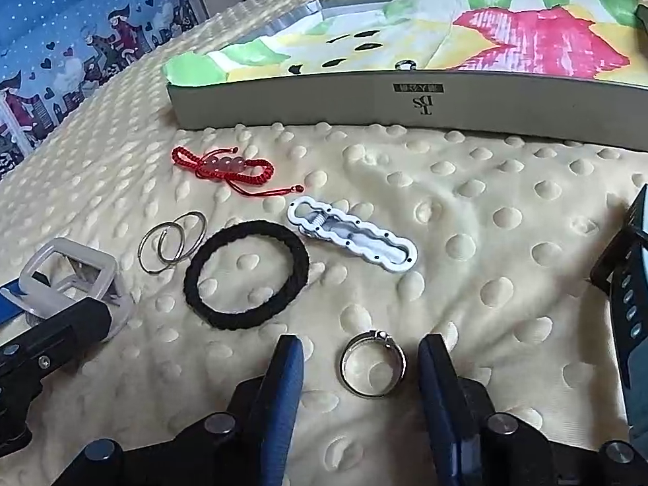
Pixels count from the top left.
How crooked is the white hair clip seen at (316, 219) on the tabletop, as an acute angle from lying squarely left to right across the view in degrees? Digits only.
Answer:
43
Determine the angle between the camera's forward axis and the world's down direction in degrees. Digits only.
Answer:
48
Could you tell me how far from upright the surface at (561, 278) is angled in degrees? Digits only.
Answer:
90
